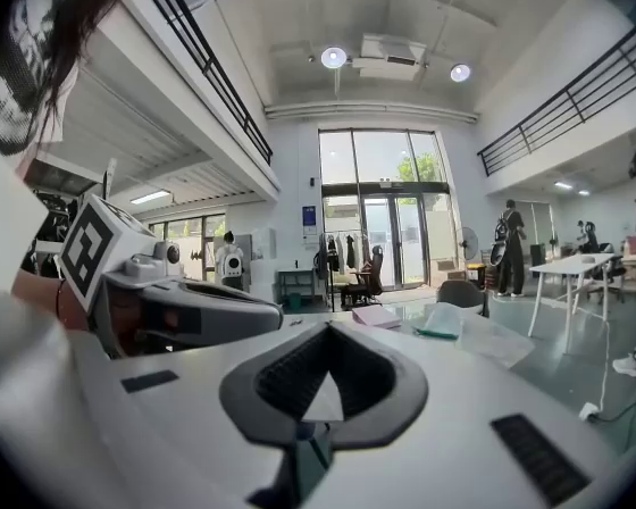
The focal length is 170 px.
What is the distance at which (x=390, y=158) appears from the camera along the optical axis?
3.77m

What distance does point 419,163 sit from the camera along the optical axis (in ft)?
12.17

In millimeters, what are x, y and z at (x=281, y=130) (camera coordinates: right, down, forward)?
(-995, -3169, 3700)

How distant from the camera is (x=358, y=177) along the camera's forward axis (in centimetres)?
384.0

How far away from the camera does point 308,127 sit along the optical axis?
3.66 metres

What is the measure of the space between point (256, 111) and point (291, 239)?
9.694 ft

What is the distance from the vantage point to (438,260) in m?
3.56

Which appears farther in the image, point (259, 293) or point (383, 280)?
point (383, 280)

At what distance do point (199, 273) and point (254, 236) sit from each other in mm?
2005

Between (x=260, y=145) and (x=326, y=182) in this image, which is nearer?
(x=260, y=145)

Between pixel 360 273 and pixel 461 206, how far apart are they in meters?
3.14

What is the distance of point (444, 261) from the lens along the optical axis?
11.109 feet

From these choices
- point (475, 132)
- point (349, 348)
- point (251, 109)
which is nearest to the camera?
point (349, 348)

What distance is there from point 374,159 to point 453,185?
7.072 ft

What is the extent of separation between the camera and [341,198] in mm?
3936

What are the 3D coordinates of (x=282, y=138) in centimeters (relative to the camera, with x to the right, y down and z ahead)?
(-94.2, -290.9, 370.7)

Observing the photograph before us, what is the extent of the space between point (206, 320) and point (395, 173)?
4.68 meters

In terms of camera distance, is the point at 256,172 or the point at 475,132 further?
the point at 475,132

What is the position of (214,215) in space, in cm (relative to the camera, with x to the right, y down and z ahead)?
(-276.0, -98.4, 409.2)

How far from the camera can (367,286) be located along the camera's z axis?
2.81m

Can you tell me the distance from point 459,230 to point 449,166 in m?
1.69

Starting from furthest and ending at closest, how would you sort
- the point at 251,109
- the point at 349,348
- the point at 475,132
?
the point at 475,132 → the point at 251,109 → the point at 349,348

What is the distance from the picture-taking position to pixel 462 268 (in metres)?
3.29
